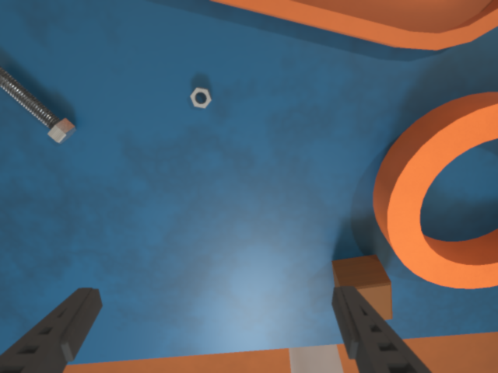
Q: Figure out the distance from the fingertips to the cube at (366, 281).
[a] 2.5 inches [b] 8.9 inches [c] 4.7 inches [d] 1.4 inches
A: [c] 4.7 inches
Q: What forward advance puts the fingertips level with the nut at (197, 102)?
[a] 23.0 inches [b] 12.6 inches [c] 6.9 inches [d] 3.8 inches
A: [d] 3.8 inches
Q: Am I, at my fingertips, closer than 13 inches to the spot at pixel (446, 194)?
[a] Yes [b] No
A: [a] Yes
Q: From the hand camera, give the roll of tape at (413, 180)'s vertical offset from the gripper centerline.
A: Up: 0.3 inches.
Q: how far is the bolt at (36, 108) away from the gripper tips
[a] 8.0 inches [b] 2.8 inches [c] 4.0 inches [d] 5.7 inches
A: [d] 5.7 inches
